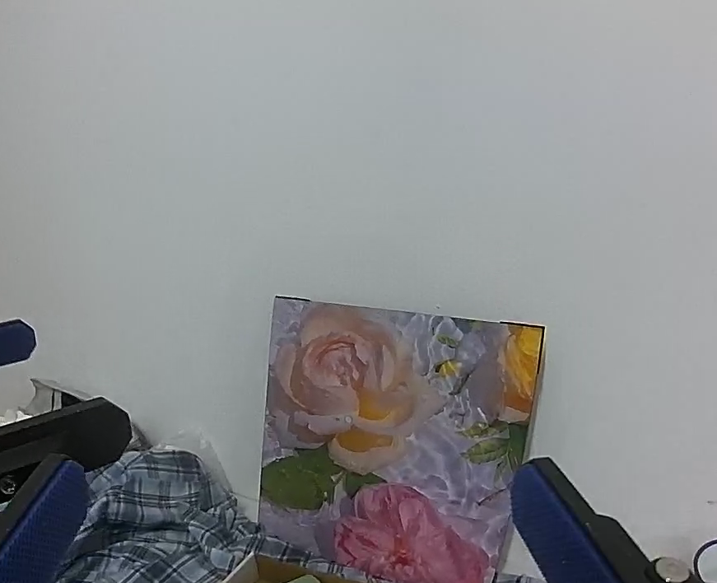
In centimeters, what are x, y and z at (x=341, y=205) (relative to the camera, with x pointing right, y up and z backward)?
(-1.8, 9.2, -53.5)

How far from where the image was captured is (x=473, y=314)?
0.499 m

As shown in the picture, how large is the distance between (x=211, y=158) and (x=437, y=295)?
1.038 feet

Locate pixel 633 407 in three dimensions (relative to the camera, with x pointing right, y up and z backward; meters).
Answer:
(0.283, -0.112, -0.451)

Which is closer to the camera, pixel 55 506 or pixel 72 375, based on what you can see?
pixel 55 506

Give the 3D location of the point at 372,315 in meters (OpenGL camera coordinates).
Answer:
(0.014, -0.025, -0.517)

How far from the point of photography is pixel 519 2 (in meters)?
0.431

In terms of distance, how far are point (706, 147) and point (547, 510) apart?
18.03 inches

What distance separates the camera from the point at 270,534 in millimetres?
561

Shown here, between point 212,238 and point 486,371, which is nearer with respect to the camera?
point 486,371

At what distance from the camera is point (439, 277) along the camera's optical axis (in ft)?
1.666

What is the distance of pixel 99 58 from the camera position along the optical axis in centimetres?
63.4

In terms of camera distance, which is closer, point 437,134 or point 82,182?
point 437,134

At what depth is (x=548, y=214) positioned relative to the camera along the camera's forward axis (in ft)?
1.505

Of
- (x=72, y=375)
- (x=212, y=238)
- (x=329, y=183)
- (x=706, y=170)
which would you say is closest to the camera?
(x=706, y=170)

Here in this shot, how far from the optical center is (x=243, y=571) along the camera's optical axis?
45.5 centimetres

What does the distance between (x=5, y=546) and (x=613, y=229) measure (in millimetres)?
493

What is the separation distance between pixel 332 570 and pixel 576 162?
49.0 centimetres

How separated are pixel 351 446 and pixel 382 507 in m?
0.074

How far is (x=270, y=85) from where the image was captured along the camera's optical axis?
21.40 inches

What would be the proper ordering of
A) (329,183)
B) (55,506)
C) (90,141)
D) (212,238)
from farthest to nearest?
(90,141) → (212,238) → (329,183) → (55,506)

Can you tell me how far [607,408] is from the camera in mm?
462

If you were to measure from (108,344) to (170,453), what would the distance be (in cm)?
21.8
